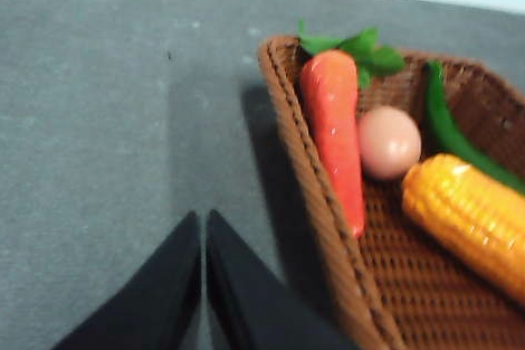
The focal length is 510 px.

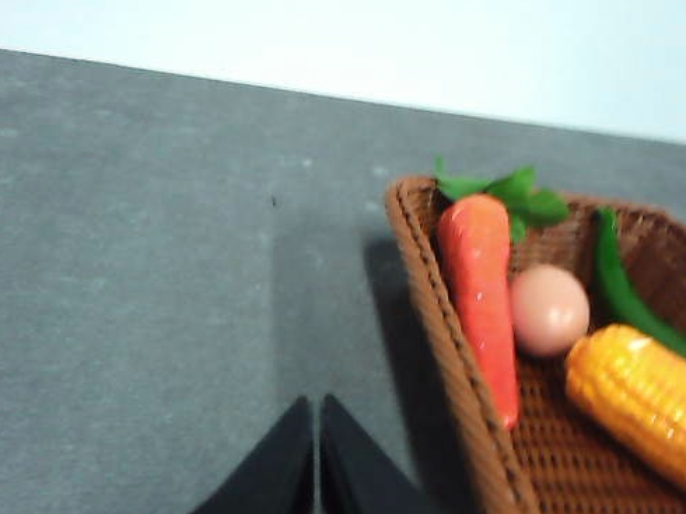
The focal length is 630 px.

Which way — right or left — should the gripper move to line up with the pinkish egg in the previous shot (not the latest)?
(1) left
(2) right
2
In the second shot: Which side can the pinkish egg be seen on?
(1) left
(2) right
2
